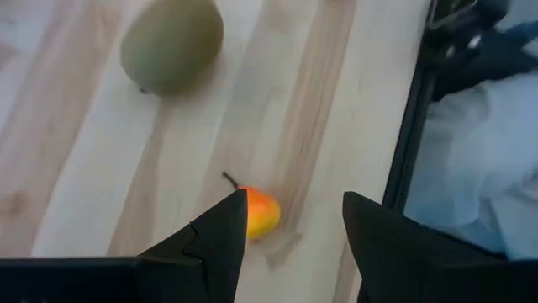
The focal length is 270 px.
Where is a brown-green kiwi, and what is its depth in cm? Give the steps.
Position in the image: (172, 44)
Opposite edges: (121, 48), (220, 48)
Size in the image = 220 − 121 = 99 px
Actual size ≈ 6.0 cm
Depth = focal length × actual size ÷ size in the image = 270 × 6.0 ÷ 99 = 16.4 cm
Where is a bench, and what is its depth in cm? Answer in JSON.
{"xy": [76, 168], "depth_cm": 18.3}
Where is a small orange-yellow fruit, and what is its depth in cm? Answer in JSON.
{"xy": [255, 213], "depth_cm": 18.4}
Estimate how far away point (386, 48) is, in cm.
23.3
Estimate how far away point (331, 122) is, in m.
0.220
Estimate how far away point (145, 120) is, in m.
0.193
